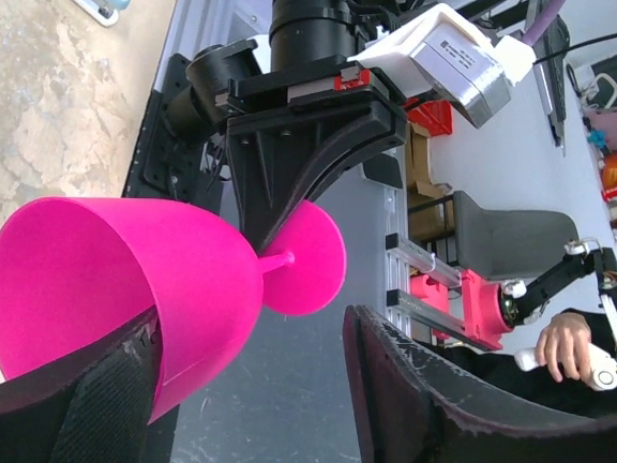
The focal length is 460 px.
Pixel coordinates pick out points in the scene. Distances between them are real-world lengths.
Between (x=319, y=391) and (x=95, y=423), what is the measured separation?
1.918 ft

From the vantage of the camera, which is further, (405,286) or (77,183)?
(405,286)

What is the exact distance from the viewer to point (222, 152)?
60.6 cm

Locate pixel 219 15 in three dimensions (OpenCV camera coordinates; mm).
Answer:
(-136, -326, 691)

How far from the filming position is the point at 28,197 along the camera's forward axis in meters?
0.421

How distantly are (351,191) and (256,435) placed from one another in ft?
1.494

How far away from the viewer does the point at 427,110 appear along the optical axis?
9.509ft

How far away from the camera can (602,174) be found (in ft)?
7.984

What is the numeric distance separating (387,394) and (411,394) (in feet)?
0.070

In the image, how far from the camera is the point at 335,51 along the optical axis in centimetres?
26.1

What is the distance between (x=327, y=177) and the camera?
28.8cm

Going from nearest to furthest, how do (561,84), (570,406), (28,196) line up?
1. (28,196)
2. (561,84)
3. (570,406)

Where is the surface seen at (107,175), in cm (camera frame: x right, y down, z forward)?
(-21.8, -6.1, 48.9)

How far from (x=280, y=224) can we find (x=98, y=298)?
128 millimetres

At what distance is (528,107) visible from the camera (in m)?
2.660

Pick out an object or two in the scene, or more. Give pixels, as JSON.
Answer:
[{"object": "pink wine glass", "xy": [117, 281]}]

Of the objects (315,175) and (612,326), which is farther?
(612,326)

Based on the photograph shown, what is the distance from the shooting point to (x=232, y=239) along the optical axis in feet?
0.627
